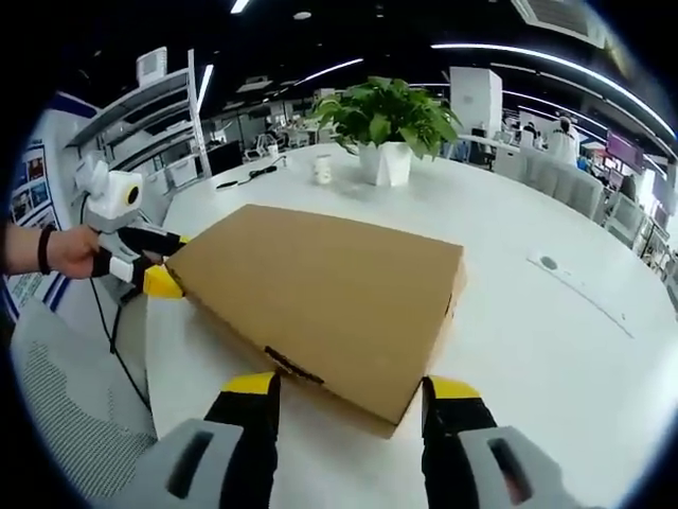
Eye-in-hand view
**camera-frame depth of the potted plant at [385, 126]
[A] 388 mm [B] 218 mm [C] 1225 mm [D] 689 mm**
A

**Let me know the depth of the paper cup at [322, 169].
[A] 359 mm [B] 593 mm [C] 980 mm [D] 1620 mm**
B

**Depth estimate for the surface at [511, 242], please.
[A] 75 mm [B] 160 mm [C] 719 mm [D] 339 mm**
D

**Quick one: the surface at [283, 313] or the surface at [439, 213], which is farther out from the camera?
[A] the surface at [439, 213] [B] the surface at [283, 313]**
A

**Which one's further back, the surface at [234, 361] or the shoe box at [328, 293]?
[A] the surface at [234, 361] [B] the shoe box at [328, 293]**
A

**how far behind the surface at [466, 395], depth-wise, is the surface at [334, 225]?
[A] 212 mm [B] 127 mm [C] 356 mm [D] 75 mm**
B

